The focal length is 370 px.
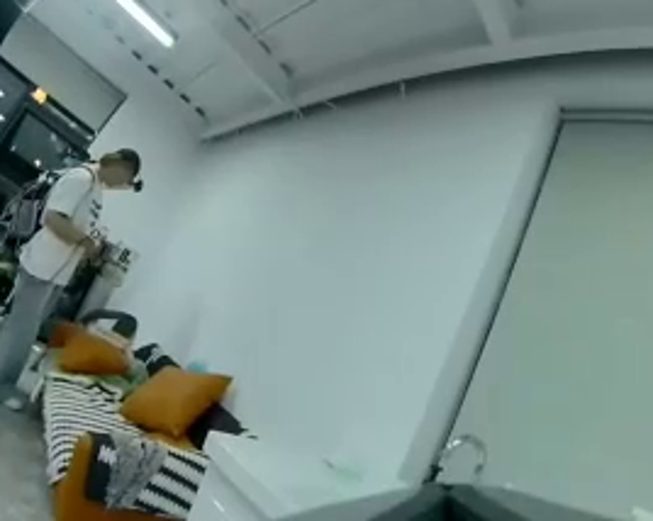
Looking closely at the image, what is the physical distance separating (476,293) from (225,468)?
36.18 inches

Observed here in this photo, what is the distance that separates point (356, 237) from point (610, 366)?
3.976 feet

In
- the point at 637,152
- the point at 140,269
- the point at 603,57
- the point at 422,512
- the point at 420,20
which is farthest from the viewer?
the point at 140,269

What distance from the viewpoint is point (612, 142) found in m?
1.247

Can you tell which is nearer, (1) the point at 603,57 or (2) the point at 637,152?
(2) the point at 637,152

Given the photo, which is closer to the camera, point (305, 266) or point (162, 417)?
point (162, 417)

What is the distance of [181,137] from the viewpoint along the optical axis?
4355 mm

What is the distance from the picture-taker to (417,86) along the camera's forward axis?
7.164 ft

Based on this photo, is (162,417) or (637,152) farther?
(162,417)

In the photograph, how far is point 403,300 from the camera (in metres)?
1.353

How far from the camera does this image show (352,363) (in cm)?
136.5

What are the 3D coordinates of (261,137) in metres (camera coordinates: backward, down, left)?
(-3.461, -1.119, 0.613)

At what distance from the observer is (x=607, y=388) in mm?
841

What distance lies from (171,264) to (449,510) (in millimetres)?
3511

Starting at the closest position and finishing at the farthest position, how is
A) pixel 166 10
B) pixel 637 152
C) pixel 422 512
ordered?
pixel 422 512
pixel 637 152
pixel 166 10

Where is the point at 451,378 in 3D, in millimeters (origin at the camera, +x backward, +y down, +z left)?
(-1135, 397, -405)

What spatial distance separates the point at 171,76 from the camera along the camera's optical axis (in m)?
3.957

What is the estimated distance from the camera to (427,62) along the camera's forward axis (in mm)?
1891

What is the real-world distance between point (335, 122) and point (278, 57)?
2.619ft

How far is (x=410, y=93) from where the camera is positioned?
2185mm

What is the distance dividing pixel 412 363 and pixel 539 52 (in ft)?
4.988

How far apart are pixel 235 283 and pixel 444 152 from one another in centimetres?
143.1

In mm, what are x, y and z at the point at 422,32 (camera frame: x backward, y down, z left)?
(-1951, -1341, -480)
